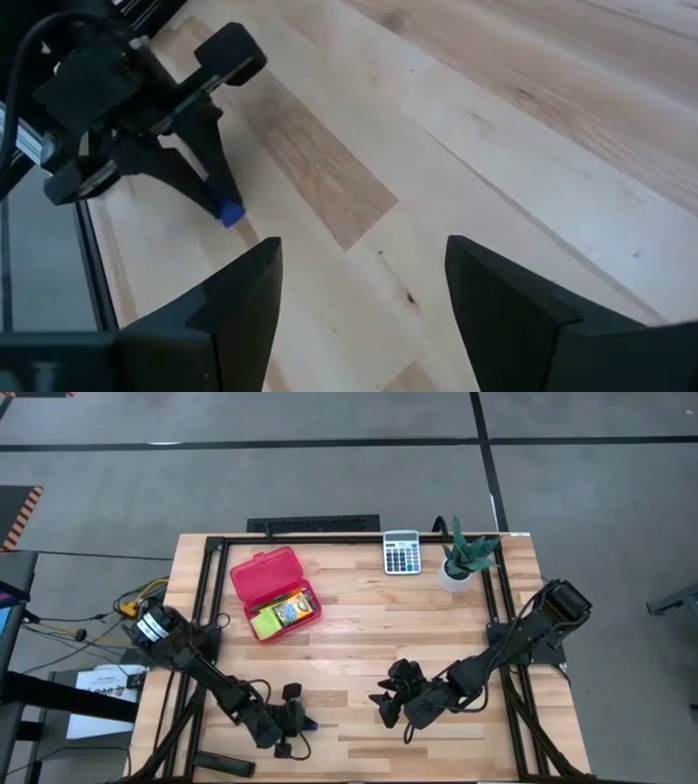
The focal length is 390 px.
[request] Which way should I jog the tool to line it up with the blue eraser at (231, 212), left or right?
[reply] left
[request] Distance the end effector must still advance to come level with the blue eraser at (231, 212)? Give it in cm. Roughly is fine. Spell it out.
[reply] eighteen centimetres
